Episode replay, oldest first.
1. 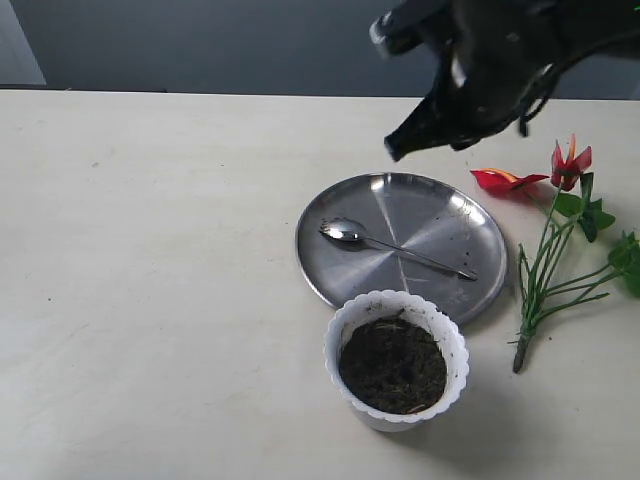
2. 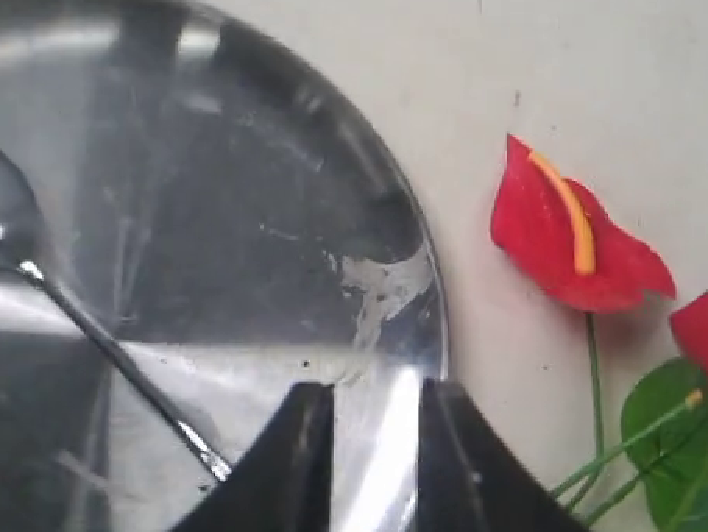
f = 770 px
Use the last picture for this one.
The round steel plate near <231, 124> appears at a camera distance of 31 centimeters.
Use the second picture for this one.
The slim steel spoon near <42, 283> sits 28 centimeters from the camera.
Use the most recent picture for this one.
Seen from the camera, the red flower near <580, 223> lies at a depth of 33 centimeters.
